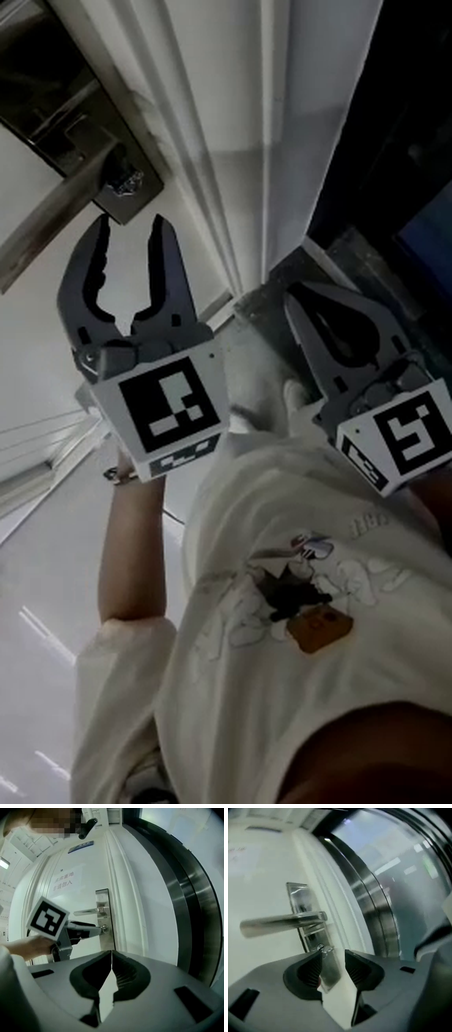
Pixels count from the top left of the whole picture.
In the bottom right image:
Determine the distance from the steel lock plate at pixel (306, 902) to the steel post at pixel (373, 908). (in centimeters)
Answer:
44.7 centimeters
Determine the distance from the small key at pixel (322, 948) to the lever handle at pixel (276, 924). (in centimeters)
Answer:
12.0 centimeters
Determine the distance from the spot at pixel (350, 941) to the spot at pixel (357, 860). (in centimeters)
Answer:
63.4 centimeters
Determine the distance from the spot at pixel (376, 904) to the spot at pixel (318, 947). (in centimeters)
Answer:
48.7 centimeters
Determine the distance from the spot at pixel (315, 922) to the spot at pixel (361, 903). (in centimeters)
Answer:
41.2 centimeters
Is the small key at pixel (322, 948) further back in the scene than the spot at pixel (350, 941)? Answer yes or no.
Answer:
no
